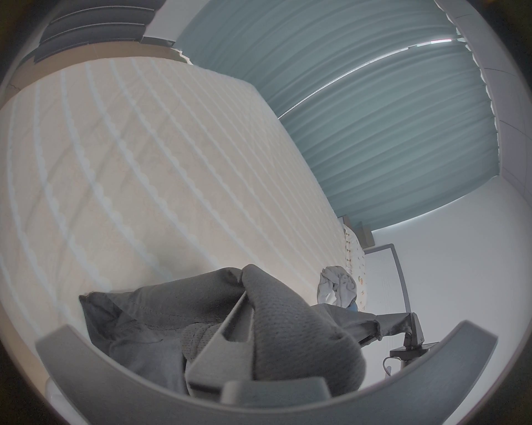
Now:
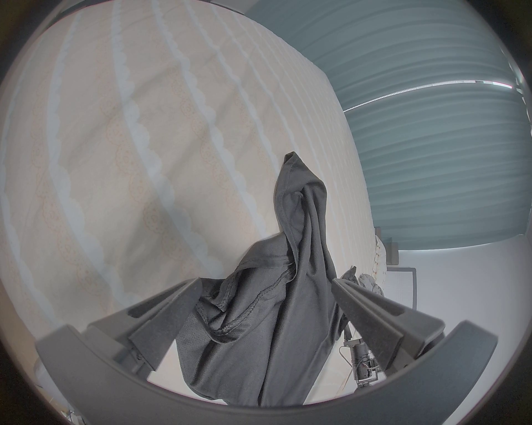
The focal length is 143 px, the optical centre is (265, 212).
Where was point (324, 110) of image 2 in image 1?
[237, 122]
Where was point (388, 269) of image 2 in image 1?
[366, 252]
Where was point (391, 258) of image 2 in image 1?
[366, 240]
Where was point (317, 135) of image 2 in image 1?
[220, 149]
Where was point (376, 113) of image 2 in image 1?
[311, 108]
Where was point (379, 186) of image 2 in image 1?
[333, 176]
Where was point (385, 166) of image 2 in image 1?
[333, 156]
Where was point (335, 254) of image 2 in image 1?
[262, 259]
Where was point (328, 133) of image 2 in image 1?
[241, 142]
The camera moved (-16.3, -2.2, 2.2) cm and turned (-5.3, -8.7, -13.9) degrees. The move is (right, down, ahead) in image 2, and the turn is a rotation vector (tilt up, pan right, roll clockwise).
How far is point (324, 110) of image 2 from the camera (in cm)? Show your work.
Match in image 1: (237, 122)
Lens distortion: too large to triangulate
Depth ≈ 45.2 cm
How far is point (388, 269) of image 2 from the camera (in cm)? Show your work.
Match in image 1: (366, 252)
Lens distortion: too large to triangulate
Depth ≈ 122.2 cm
